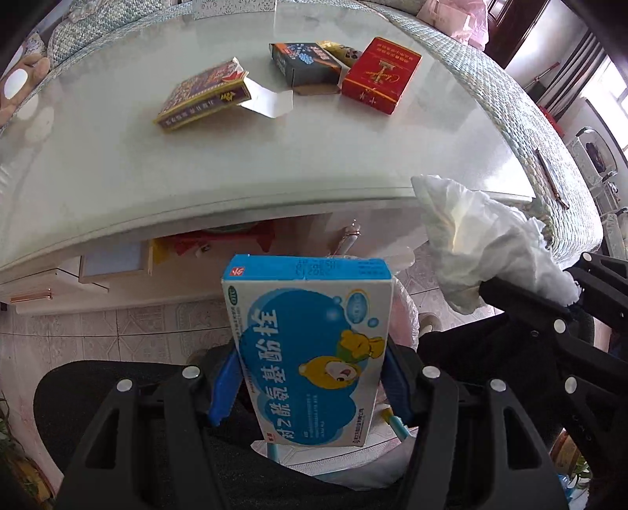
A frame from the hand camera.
Q1. distance from camera to the point at x=137, y=264? A rough figure will do.
A1. Around 349 millimetres.

Q2. distance from camera to the point at x=275, y=448? A rough figure will do.
A2. Around 392 millimetres.

Q3. distance from camera to the point at x=429, y=396? A rough figure will do.
A3. Around 62 millimetres.

Q4. distance from camera to the point at x=202, y=165? A rough figure will do.
A4. Around 153 millimetres.

Q5. distance from camera to the point at x=269, y=269? A rough figure will do.
A5. Around 82 millimetres.

Q6. distance from camera to the point at x=514, y=263? A rough figure will do.
A6. Around 84 millimetres.

